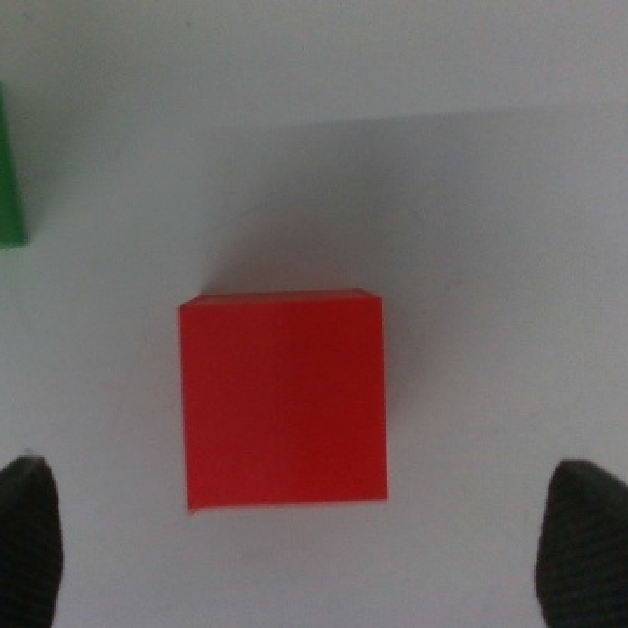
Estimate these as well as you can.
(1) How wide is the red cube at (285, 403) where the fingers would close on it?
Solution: 47 millimeters
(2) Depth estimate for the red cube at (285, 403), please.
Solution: 186 millimeters
